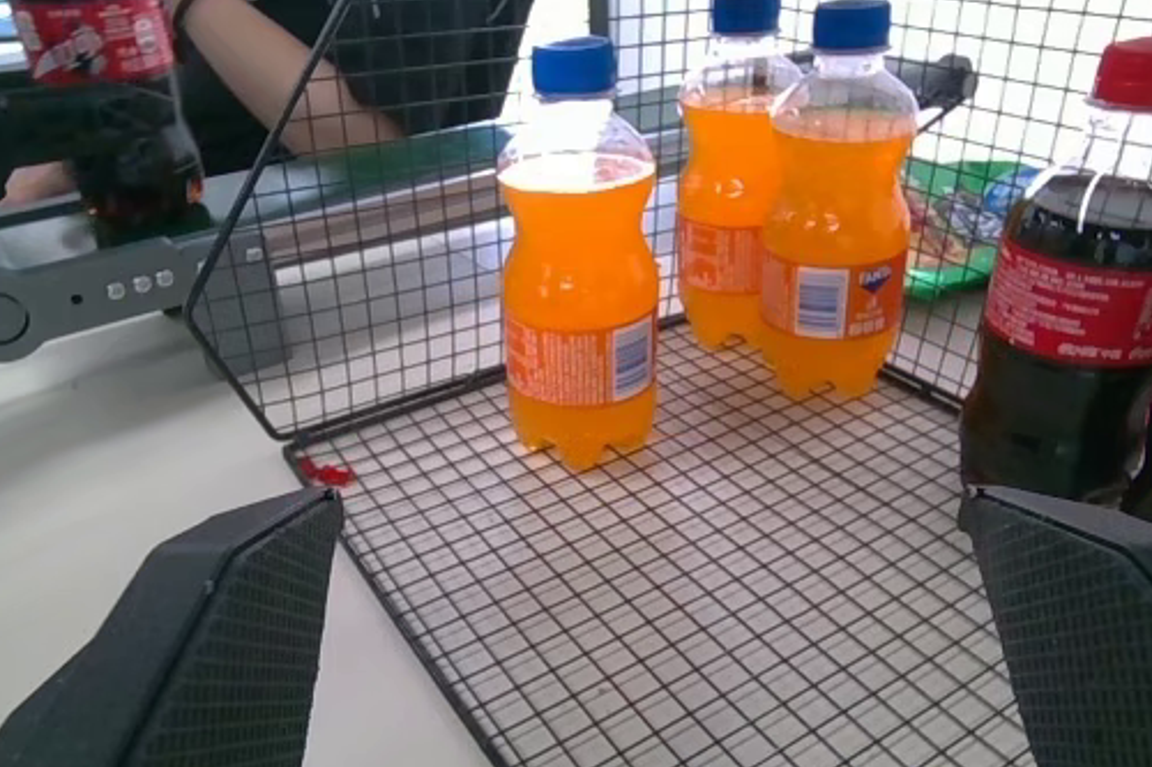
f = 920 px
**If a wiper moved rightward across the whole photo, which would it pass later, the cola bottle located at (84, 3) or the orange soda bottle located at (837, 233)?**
the orange soda bottle

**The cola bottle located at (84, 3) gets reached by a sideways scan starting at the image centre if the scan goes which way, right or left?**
left

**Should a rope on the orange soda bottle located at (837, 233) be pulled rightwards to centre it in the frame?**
no

